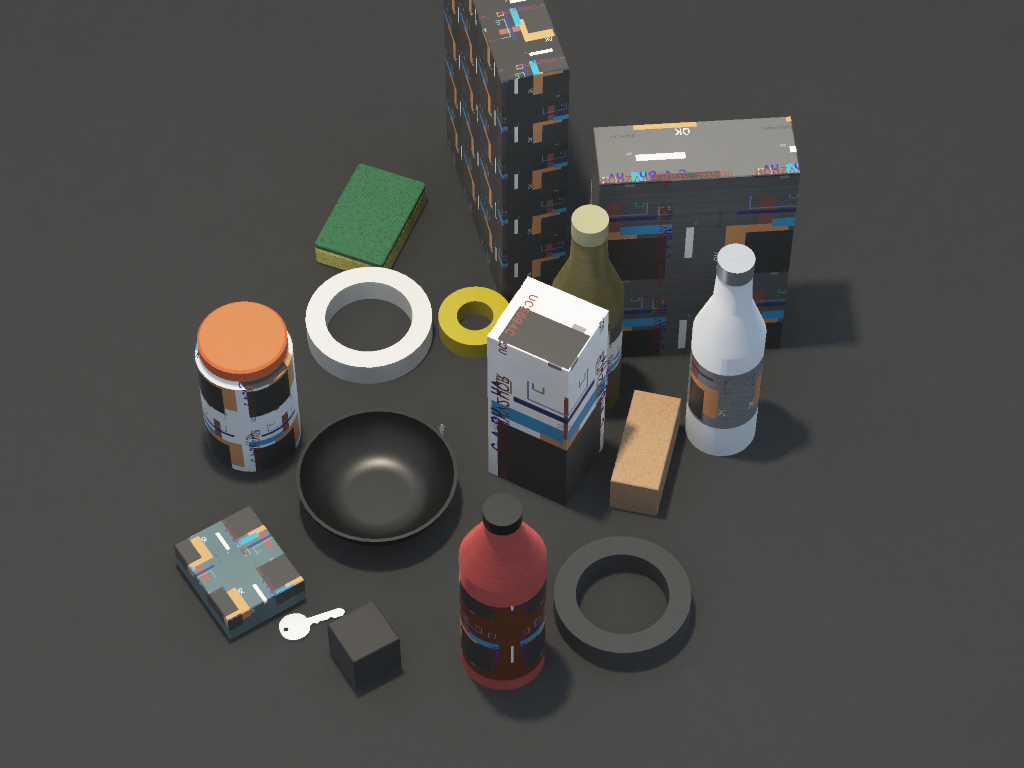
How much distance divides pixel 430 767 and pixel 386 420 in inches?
12.54

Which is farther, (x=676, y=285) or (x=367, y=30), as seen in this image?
(x=367, y=30)

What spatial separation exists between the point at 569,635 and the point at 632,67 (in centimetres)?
63.2

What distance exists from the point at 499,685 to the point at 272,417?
0.961ft

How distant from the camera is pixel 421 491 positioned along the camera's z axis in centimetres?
250.6

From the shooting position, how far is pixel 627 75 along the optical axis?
2.786m

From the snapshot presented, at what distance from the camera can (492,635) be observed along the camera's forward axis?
233.2 centimetres

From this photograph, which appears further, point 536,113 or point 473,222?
point 473,222

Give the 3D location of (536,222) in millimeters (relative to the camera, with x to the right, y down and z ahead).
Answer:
(21, -137, 2542)

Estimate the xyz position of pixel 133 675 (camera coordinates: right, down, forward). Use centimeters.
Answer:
(-30.4, 23.4, 240.6)

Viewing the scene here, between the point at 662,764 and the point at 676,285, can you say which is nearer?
the point at 662,764

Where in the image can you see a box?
(510, 133)

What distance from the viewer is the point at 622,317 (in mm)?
2479

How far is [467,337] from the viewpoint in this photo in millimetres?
2583

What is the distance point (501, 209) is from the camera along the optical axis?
2.520m

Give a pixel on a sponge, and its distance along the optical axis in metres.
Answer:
(370, 220), 2.650 metres

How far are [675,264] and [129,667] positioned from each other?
1.832ft

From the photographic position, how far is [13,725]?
7.806ft

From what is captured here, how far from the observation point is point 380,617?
2389 millimetres
